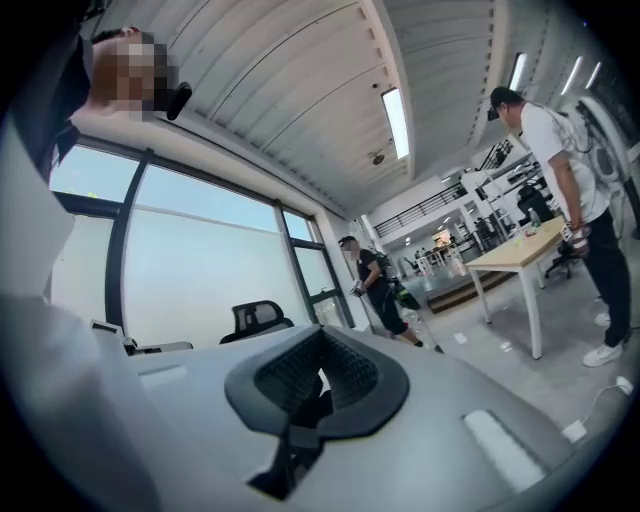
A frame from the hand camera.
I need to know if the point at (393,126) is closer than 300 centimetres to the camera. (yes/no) Yes
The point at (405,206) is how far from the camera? It's 4.030 metres away.
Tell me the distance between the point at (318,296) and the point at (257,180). It comes to 1.687 metres.
